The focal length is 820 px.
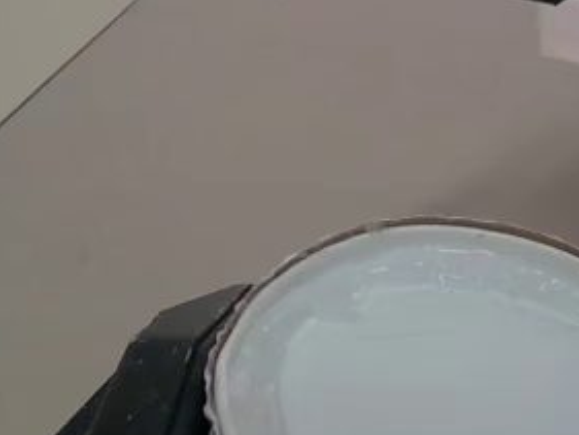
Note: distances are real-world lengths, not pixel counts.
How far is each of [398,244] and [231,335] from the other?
0.071ft

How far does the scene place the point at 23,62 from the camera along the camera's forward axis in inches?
18.37

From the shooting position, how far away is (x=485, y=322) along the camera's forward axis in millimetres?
77

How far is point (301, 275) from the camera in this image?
0.267 ft

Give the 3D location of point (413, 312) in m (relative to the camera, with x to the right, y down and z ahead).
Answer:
(0.012, 0.009, 0.078)

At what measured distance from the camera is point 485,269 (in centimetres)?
8.2

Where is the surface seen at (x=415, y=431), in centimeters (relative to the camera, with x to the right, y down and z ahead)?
(1.1, 1.8, 6.8)

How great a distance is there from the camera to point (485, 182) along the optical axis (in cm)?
39.9

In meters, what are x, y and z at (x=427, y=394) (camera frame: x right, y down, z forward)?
(0.012, 0.016, 0.071)

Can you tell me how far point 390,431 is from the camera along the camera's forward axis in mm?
67

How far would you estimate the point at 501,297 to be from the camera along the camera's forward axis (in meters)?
0.079

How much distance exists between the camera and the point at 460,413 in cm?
6.9

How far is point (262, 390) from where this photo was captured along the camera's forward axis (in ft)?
0.225

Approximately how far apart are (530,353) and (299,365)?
2.2 centimetres

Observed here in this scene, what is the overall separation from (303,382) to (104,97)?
1.288 feet
